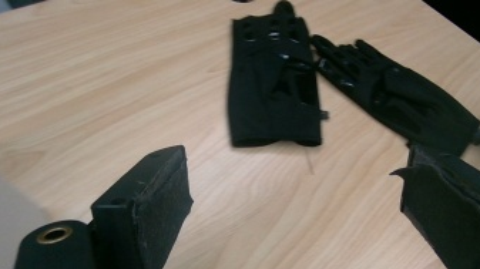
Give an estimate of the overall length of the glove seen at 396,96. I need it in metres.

Probably 0.213 meters.

